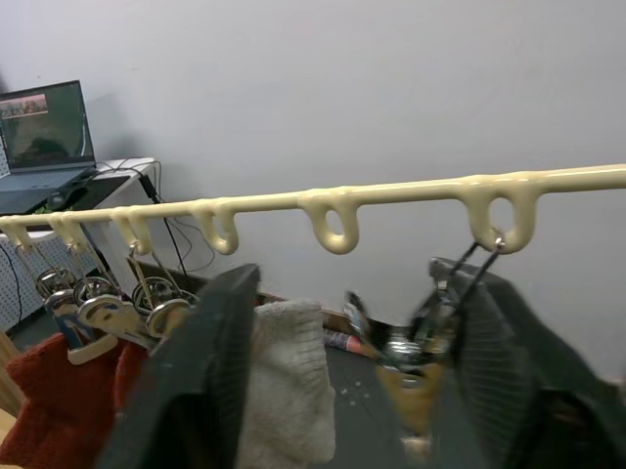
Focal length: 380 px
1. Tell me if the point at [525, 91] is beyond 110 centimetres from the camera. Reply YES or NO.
NO
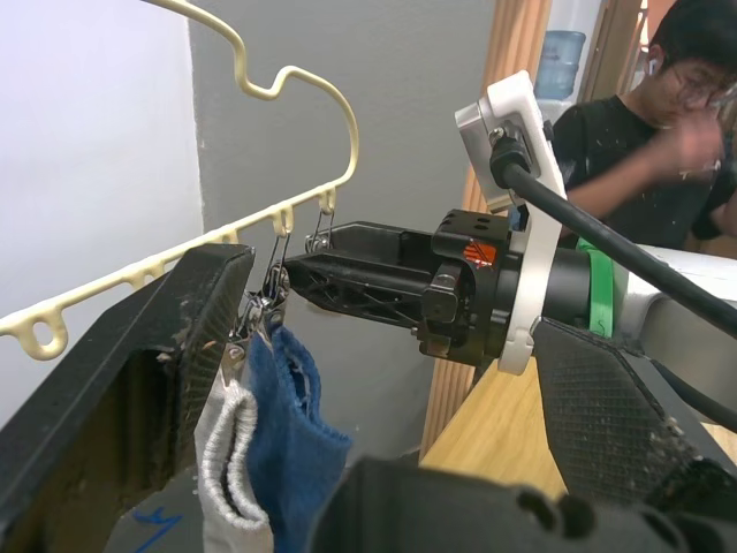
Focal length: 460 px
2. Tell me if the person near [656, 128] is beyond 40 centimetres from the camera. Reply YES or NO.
YES
